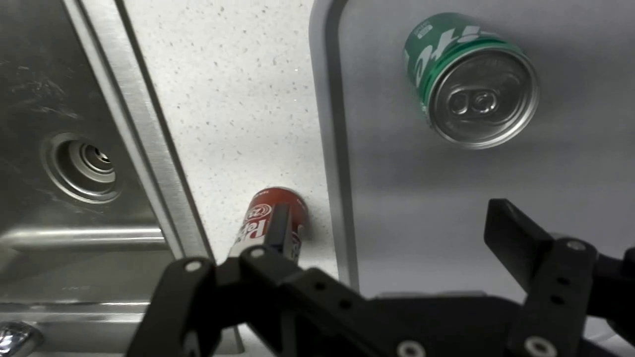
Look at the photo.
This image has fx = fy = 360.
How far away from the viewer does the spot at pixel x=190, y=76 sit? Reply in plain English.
Roughly 29.8 centimeters.
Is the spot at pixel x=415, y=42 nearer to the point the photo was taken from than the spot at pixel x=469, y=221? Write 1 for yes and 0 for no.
1
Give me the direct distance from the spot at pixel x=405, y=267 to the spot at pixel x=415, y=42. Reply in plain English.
I'd say 24.1 centimeters.
